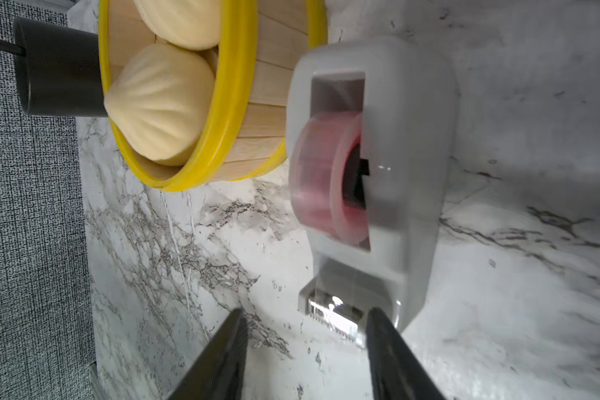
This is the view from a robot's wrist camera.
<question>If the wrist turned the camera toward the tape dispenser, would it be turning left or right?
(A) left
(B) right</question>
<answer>(B)</answer>
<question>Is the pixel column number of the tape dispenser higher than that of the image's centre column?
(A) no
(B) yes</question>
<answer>(B)</answer>
